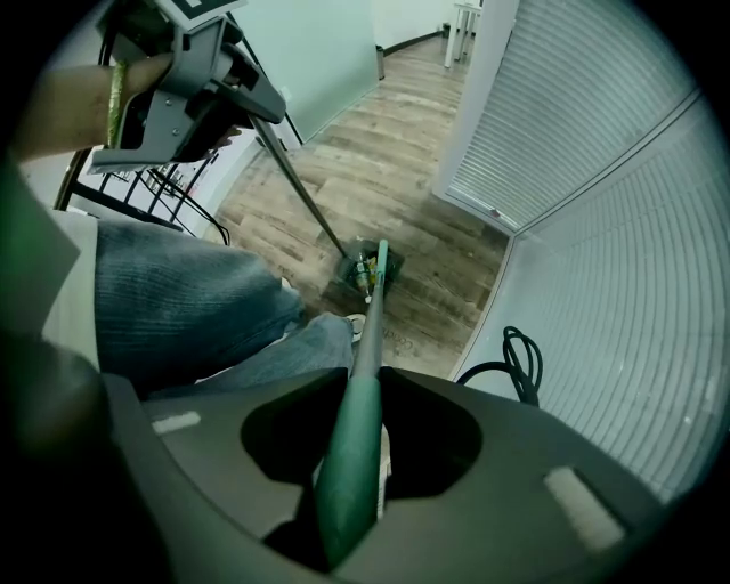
The camera depth at the dustpan at pixel (x=345, y=277) is 78.2 centimeters.
The distance from the camera to the surface at (x=315, y=270) is 82.0 centimeters.
The real-world distance between the dustpan at pixel (x=345, y=277) and the surface at (x=315, y=270) is approximately 16.0 centimeters.
The depth of the surface at (x=265, y=225) is 89.7 centimeters.
Relative to the camera, the surface at (x=460, y=218) sits at a depth of 76.6 centimeters.
The range from the camera to the surface at (x=420, y=167) is 82.6 centimeters.
